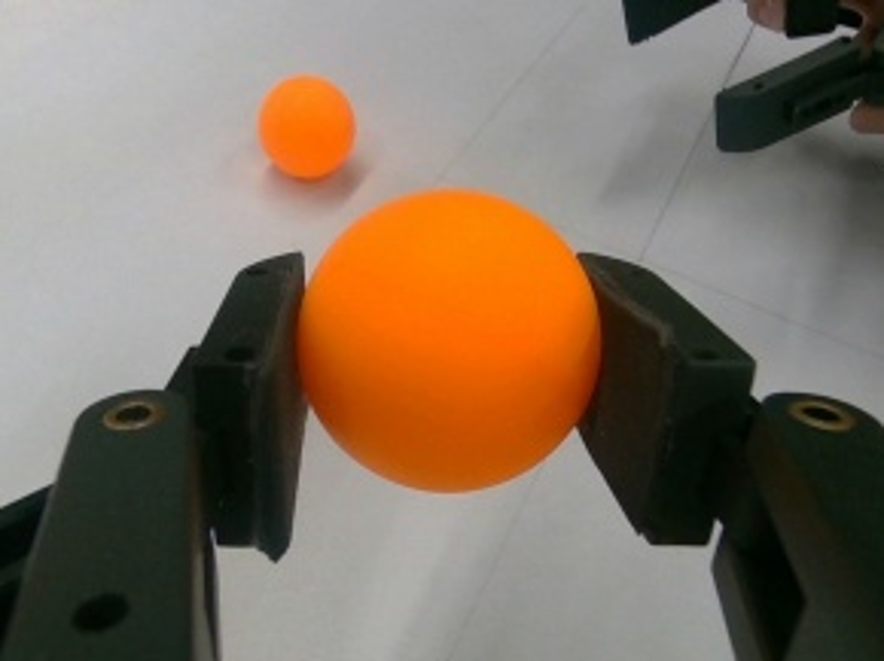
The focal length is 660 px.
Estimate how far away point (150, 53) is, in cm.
34.1
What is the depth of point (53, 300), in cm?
24.0
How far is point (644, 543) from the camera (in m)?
0.198
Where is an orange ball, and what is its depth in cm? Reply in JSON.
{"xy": [309, 120], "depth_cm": 25.8}
